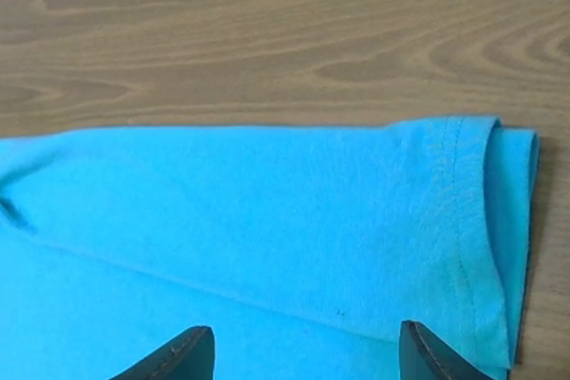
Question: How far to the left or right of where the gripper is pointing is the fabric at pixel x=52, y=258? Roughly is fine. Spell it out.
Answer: left: eighteen centimetres

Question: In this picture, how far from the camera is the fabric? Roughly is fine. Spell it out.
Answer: thirty-eight centimetres

